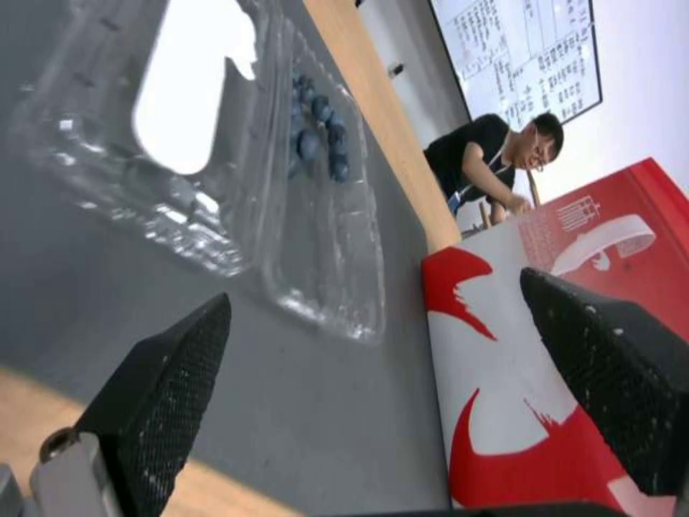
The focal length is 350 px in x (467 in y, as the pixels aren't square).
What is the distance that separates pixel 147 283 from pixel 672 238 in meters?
0.431

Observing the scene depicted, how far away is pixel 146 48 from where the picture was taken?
188 mm

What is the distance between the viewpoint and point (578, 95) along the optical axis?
273.8 centimetres

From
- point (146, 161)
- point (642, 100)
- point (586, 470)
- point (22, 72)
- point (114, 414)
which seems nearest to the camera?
point (114, 414)

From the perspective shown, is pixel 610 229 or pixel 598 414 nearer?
pixel 598 414

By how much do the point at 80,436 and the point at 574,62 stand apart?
3.290m

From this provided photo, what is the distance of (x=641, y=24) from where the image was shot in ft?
7.771

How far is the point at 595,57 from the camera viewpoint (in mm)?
2548

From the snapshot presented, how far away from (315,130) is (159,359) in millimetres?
276

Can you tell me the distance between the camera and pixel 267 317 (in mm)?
212

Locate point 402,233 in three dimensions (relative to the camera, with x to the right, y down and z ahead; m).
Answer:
(0.084, -0.032, 0.496)

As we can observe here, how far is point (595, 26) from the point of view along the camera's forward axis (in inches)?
94.69

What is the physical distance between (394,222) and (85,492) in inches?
17.24

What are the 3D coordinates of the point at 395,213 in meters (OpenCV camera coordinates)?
(0.073, -0.052, 0.492)

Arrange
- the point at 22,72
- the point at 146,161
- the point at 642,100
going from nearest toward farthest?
the point at 22,72 → the point at 146,161 → the point at 642,100

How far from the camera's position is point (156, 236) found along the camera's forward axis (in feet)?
0.535

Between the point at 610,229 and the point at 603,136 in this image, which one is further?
the point at 603,136

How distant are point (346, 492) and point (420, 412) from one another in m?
0.162

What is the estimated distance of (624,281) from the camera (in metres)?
0.331

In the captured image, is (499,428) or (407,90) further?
(407,90)

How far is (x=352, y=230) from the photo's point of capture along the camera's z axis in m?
0.350

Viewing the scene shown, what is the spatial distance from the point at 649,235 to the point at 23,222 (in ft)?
1.497

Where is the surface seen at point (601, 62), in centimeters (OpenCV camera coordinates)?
(188.4, -110.3, 252.6)
